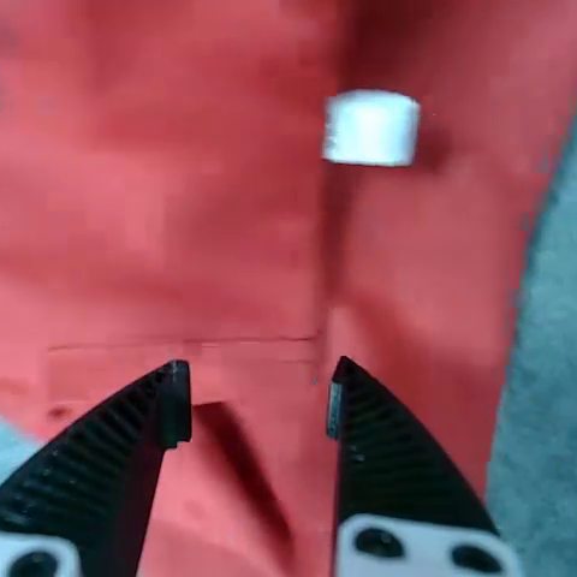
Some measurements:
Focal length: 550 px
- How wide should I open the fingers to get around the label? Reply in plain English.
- To grasp the label, the gripper must open about 2.4 cm.
